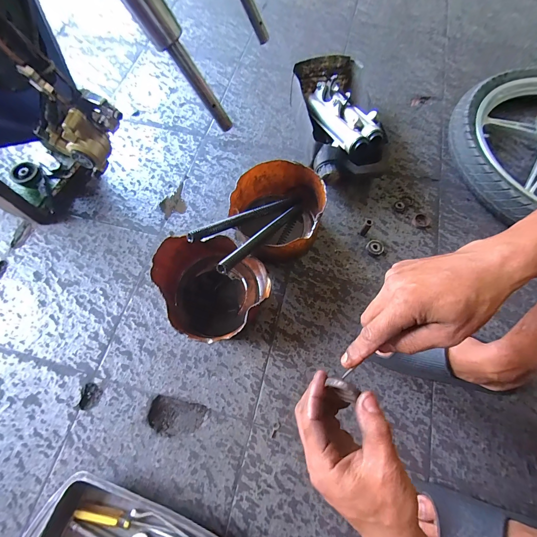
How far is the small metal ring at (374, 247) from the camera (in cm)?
61.0
